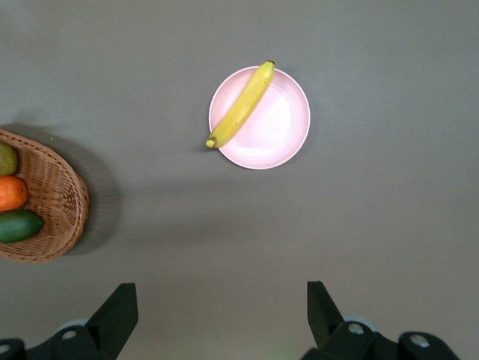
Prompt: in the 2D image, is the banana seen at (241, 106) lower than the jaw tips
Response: no

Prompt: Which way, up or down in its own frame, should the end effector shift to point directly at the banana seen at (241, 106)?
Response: up

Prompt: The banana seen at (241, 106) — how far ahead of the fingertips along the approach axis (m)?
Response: 0.384 m

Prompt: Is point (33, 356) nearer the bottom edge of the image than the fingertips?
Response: yes

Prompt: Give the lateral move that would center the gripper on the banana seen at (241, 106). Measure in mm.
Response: right by 15 mm

